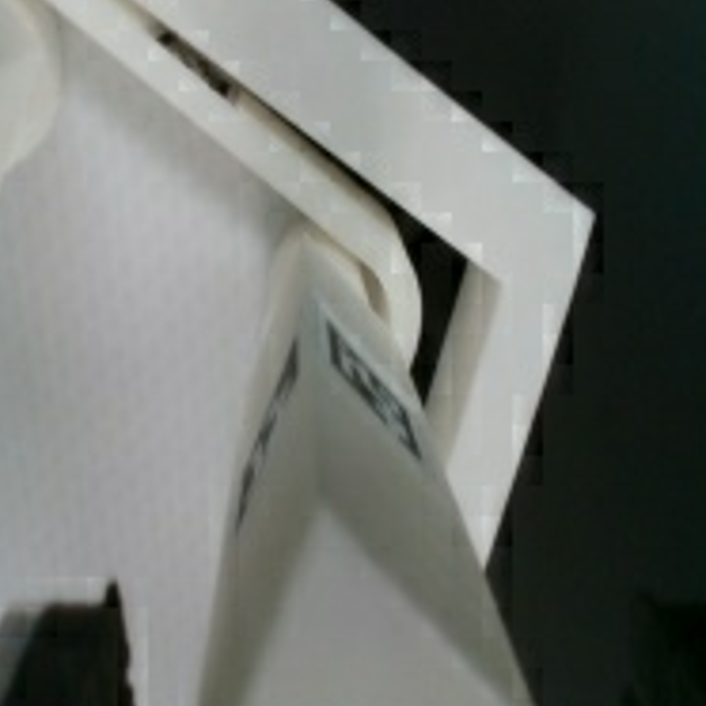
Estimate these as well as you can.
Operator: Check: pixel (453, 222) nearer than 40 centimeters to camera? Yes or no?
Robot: yes
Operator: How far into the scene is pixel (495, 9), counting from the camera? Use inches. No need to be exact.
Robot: 7 inches.
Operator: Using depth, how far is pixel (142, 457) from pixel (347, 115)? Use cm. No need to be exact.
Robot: Around 10 centimeters, point to point.
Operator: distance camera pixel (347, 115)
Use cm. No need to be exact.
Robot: About 16 centimeters from the camera.
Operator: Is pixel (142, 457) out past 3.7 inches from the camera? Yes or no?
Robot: yes
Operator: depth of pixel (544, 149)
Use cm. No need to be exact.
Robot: Close to 19 centimeters.
